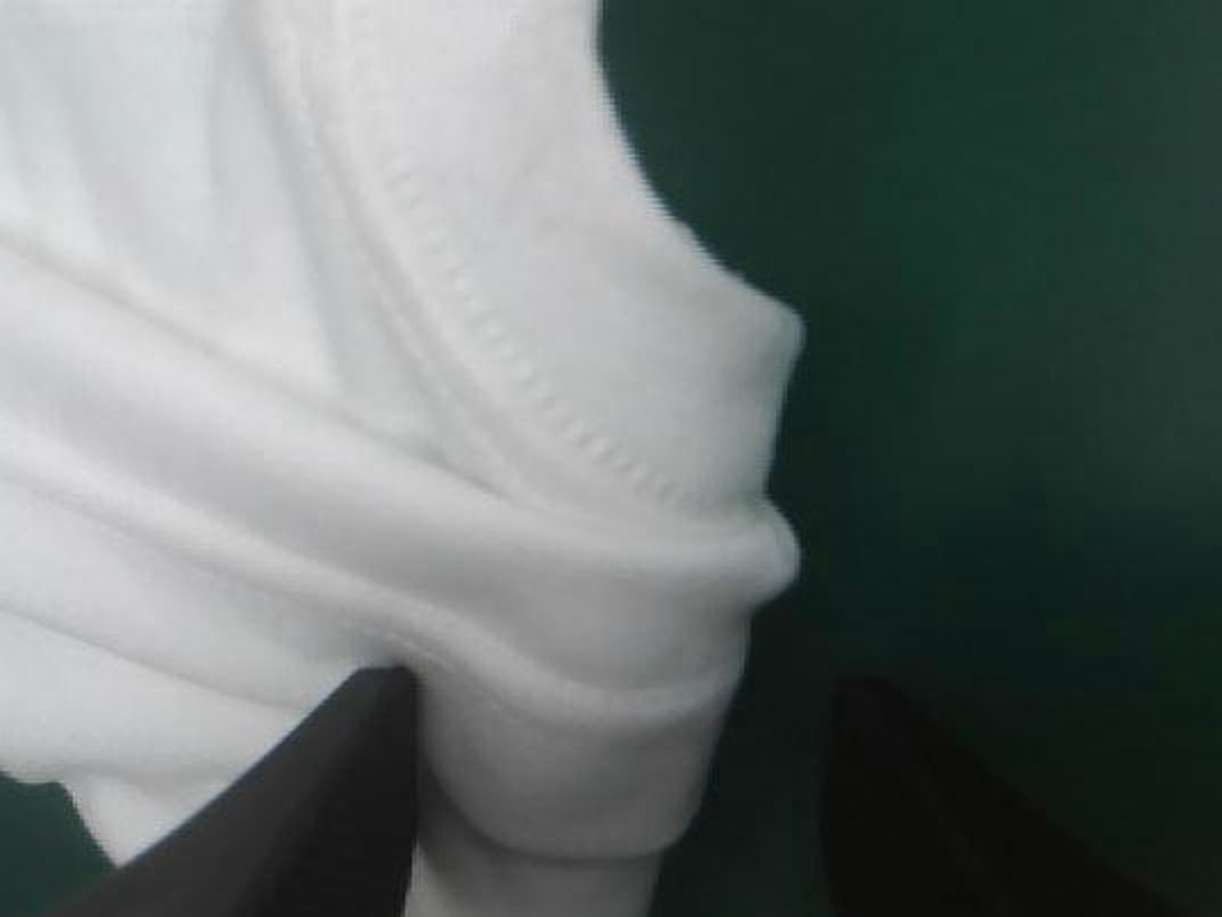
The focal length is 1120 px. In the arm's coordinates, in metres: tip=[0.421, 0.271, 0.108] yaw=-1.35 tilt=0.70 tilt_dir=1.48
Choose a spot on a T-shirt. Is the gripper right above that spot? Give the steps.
T-shirt: at (565, 533)
Going straight down, the gripper lands at: (619, 752)
Offset right in the image ≈ 0.002 m
Offset up in the image ≈ 0.027 m
Image right, in the arm's axes = (cos(yaw), sin(yaw)) = (cos(-1.35), sin(-1.35)) = (0.219, -0.976)
Image up, in the arm's axes = (-sin(yaw), cos(yaw)) = (0.976, 0.219)
Move = offset right × image right + offset up × image up = 0.002 × (0.219, -0.976) + 0.027 × (0.976, 0.219) = (0.027, 0.004) m
Goal = tip + move = (0.421, 0.271) + (0.027, 0.004) = (0.448, 0.275) m
Length of the move = √(0.027² + 0.004²) = 0.027 m
Lined up (within 0.02 m)? 0.027 ≥ 0.02, so no
